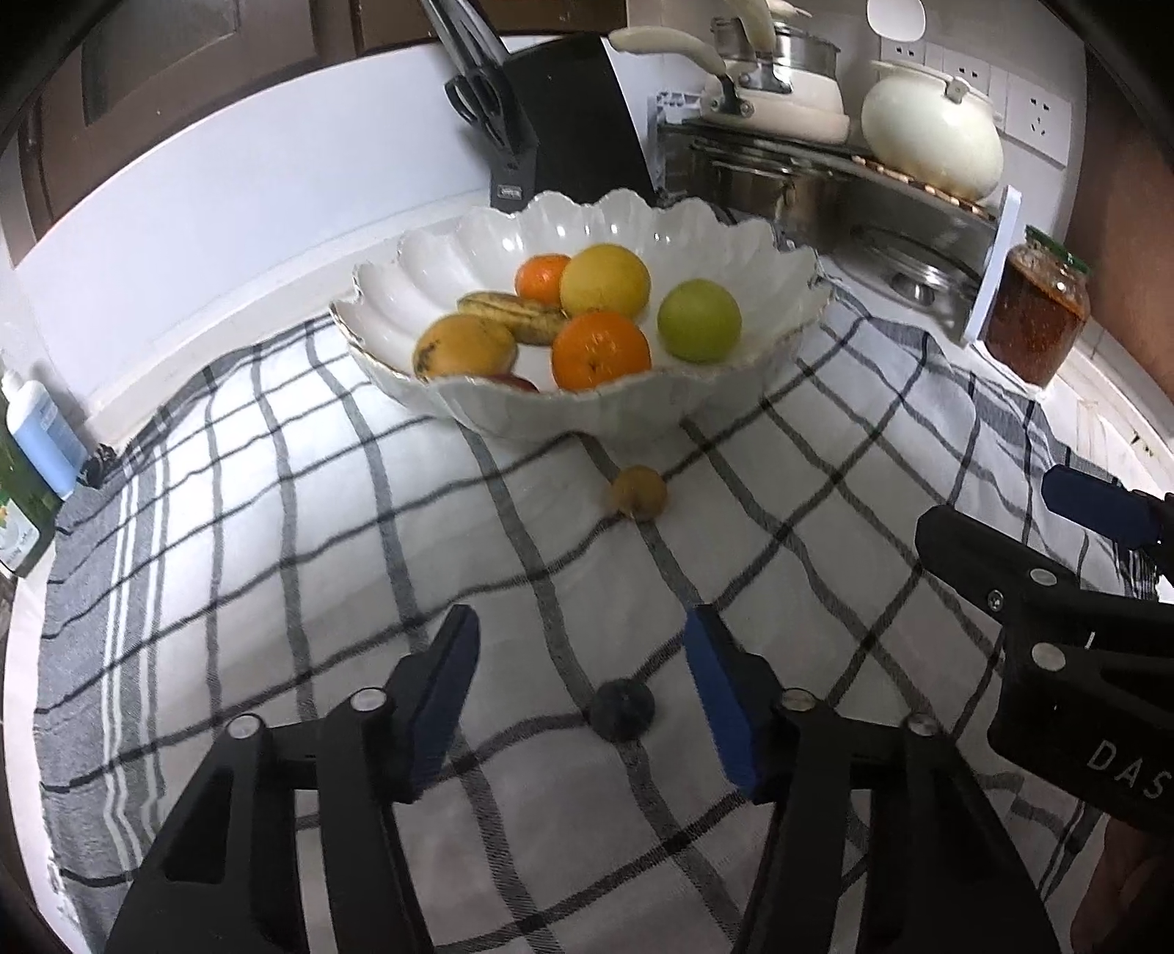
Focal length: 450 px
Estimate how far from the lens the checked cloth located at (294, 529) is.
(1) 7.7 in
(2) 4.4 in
1
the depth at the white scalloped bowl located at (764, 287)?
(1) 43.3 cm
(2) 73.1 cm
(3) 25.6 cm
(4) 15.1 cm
3
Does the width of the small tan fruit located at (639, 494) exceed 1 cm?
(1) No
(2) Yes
2
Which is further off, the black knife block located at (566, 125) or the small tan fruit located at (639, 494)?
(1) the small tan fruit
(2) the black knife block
2
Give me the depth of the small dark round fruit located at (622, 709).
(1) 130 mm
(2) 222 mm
1
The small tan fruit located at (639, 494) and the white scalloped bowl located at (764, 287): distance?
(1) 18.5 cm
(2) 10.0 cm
1
